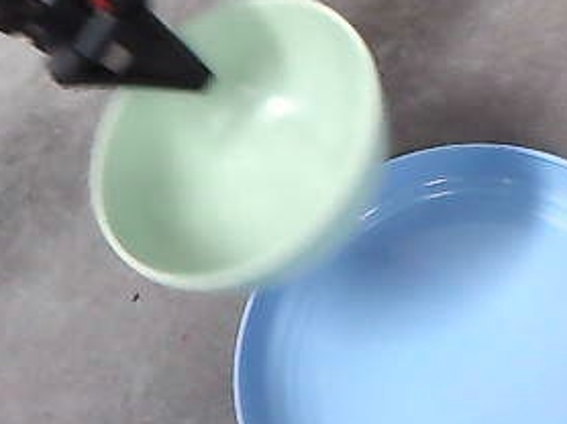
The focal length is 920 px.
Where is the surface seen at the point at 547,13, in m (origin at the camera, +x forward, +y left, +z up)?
(0.502, -0.147, 0.111)

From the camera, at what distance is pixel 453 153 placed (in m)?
0.446

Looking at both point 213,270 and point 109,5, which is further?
point 213,270

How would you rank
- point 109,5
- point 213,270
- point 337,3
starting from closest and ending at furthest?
point 109,5 → point 213,270 → point 337,3

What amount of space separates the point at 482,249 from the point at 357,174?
0.317ft

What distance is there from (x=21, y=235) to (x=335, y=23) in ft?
0.852

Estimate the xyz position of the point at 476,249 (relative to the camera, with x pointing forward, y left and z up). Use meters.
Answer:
(0.441, -0.092, -0.018)

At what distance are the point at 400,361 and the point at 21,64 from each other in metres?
0.378

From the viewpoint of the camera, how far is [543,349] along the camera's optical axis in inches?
15.87

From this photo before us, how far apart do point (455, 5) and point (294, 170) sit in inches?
6.61

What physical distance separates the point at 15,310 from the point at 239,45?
20.9cm

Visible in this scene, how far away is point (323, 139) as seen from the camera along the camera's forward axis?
1.413ft

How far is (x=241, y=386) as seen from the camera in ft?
1.377

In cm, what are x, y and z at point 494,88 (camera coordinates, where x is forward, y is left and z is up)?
(48.8, -11.3, 6.6)

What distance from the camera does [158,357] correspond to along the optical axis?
18.76 inches

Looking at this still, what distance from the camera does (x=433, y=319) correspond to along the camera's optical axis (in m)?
0.425

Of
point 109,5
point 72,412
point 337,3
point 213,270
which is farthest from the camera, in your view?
point 337,3

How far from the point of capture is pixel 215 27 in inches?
17.07

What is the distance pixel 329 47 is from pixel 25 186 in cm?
25.7

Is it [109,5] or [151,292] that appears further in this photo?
[151,292]

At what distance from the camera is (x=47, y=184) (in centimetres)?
57.7

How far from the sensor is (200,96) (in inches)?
17.59
